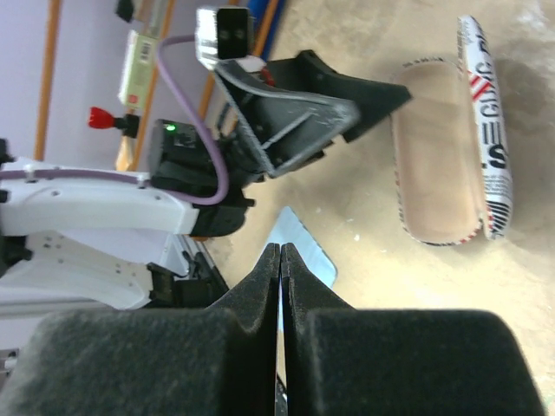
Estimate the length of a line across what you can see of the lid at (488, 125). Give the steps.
Real span ~ 1.7 cm
Opposite edges: (476, 127), (504, 123)
Span in pixels = sqrt((504 - 476)**2 + (127 - 123)**2) = 28 px
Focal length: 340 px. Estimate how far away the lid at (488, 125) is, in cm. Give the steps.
Depth = focal length * real span / span in pixels = 340 * 1.7 / 28 = 20.6 cm
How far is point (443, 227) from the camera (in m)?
0.269
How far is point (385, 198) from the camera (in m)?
0.345
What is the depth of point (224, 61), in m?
0.268
